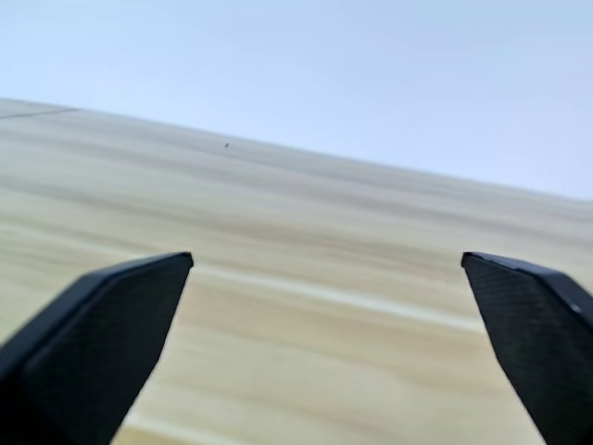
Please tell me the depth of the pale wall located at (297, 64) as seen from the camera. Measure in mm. around 505 millimetres
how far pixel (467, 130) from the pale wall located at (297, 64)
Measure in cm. around 33.3 centimetres
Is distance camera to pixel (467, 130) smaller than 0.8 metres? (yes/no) yes
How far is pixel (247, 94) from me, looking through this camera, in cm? around 53.7 centimetres
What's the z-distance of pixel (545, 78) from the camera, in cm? around 46.3 centimetres
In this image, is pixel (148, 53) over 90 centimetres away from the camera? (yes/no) no
